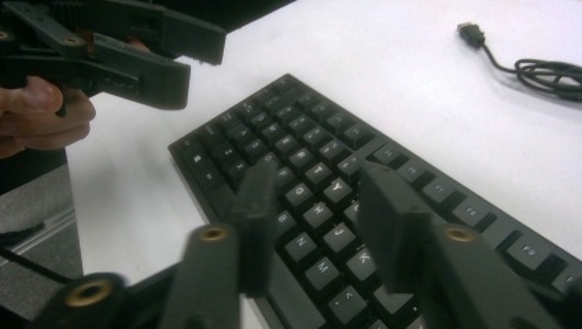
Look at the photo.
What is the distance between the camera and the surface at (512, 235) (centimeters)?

Approx. 14.2cm.

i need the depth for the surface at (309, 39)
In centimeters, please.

Approx. 35.2cm.

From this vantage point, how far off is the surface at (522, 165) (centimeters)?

Approx. 18.9cm.

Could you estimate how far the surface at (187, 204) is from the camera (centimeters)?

Approx. 22.3cm.

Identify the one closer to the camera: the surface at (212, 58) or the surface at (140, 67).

The surface at (140, 67).

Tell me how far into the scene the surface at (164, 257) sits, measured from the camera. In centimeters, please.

Approx. 19.8cm.

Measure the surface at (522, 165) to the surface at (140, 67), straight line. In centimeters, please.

Approx. 22.6cm.

